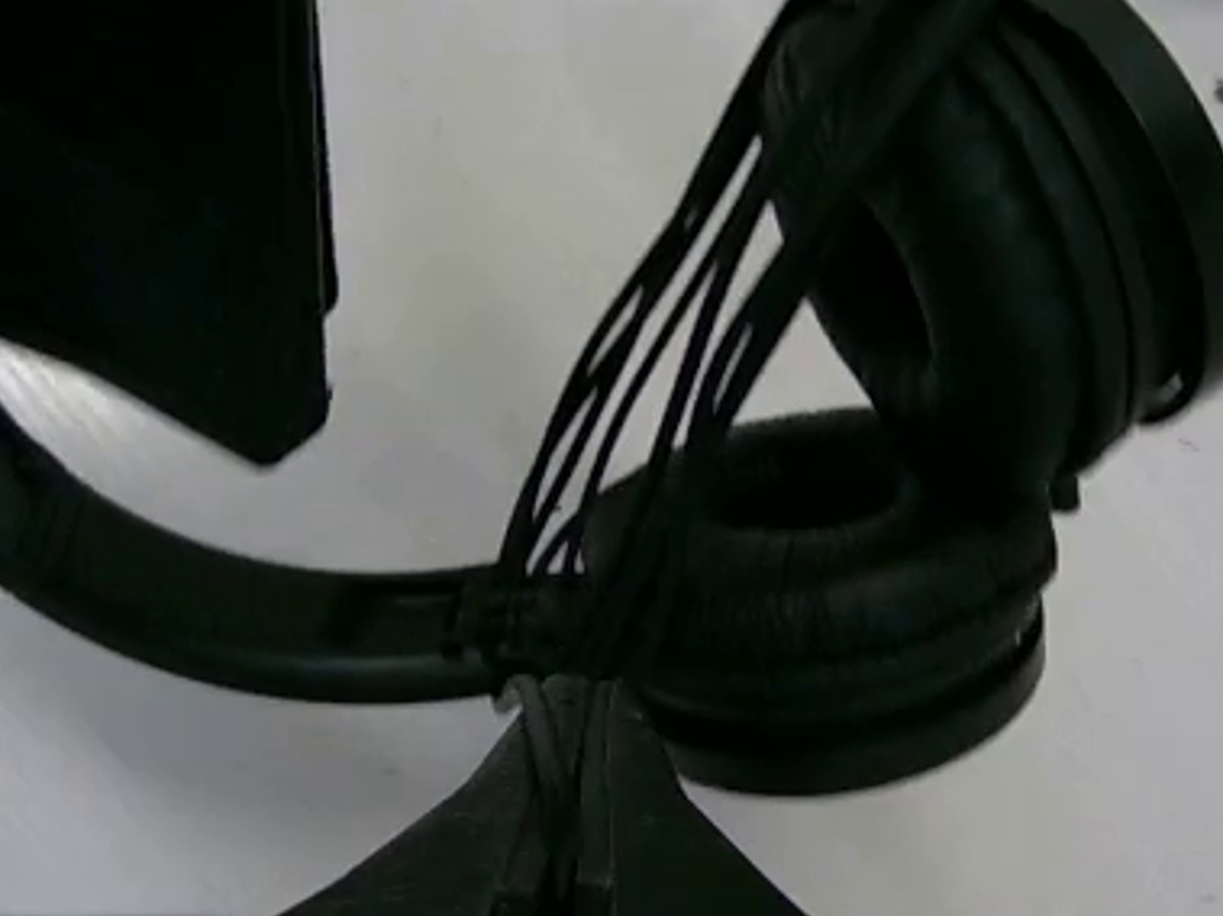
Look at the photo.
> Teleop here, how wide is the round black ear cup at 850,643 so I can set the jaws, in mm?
54 millimetres
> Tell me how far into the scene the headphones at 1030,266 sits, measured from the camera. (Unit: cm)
15.2 centimetres
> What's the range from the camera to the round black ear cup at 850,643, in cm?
16.7 centimetres
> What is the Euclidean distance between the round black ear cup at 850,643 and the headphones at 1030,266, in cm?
5.2 centimetres
